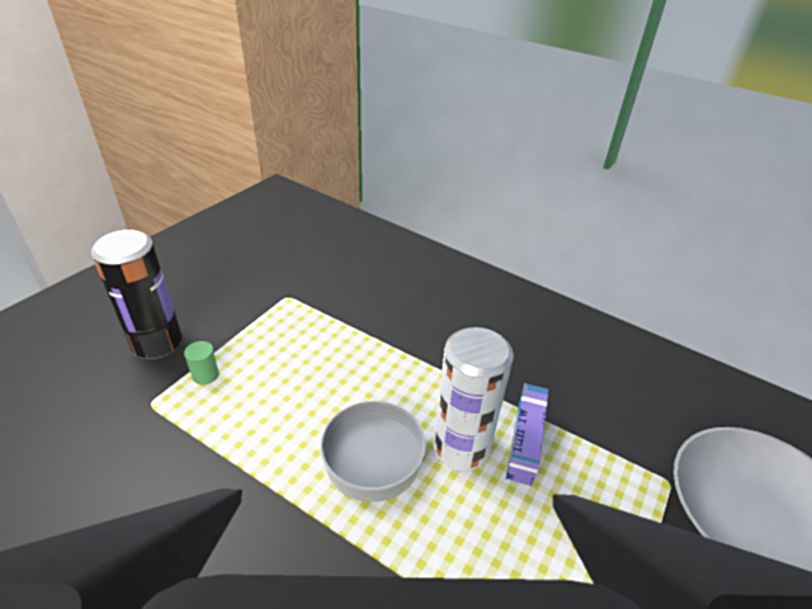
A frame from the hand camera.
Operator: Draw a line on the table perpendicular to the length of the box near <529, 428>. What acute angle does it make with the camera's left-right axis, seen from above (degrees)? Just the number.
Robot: 15
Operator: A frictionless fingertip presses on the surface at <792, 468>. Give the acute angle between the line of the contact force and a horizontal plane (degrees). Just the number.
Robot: 49
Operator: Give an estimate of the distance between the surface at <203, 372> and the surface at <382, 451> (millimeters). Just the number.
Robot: 197
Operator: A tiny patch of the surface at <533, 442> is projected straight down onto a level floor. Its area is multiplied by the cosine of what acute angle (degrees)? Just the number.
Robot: 0
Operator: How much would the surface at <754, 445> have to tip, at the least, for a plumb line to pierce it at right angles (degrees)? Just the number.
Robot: 45
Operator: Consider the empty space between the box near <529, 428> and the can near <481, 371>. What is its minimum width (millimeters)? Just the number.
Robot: 18
